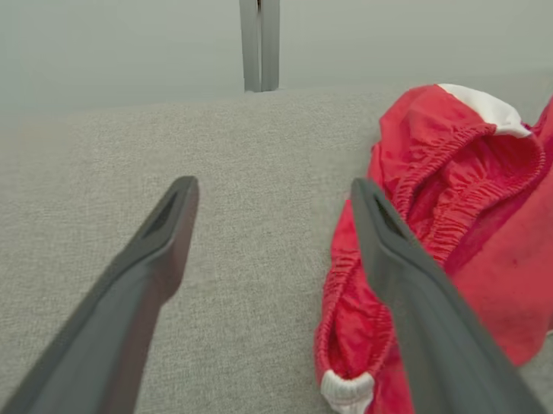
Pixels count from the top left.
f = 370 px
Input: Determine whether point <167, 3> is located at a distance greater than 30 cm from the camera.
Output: yes
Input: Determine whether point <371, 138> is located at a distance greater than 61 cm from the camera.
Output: no
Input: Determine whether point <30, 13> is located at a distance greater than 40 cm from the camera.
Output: yes
